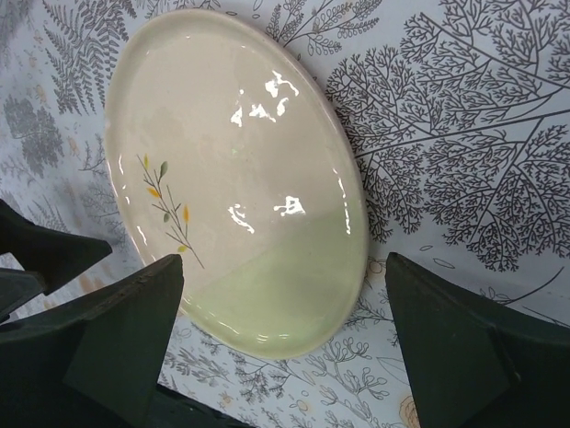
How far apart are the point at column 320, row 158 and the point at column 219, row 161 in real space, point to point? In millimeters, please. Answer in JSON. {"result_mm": 68}
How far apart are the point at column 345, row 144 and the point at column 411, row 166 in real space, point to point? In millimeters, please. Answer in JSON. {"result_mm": 29}
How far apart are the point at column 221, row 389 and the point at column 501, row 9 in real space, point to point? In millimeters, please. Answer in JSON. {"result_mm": 325}
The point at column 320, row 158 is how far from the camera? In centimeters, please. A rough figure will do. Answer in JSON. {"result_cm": 16}
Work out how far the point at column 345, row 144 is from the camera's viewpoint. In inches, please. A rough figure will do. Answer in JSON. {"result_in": 6}
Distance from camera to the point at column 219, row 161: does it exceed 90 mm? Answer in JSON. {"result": true}
